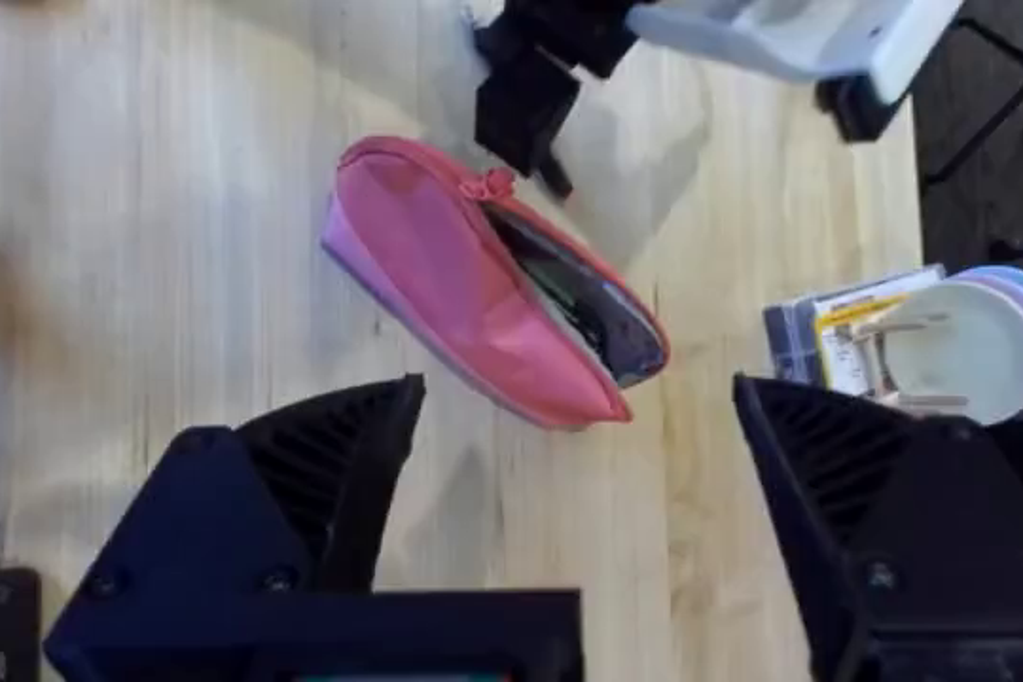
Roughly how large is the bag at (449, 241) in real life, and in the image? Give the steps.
Real span ≈ 22.7 cm
Opposite edges: (351, 148), (630, 412)
Apparent span = √((630 - 351)² + (412 - 148)²) = 384 px
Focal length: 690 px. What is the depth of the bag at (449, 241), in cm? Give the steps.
Distance = focal length × real span / apparent span = 690 × 22.7 / 384 = 40.8 cm
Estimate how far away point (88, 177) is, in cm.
37.6
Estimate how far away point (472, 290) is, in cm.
39.8
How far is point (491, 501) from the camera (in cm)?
46.3
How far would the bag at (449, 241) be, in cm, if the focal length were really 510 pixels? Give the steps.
Distance = focal length × real span / apparent span = 510 × 22.7 / 384 = 30.1 cm
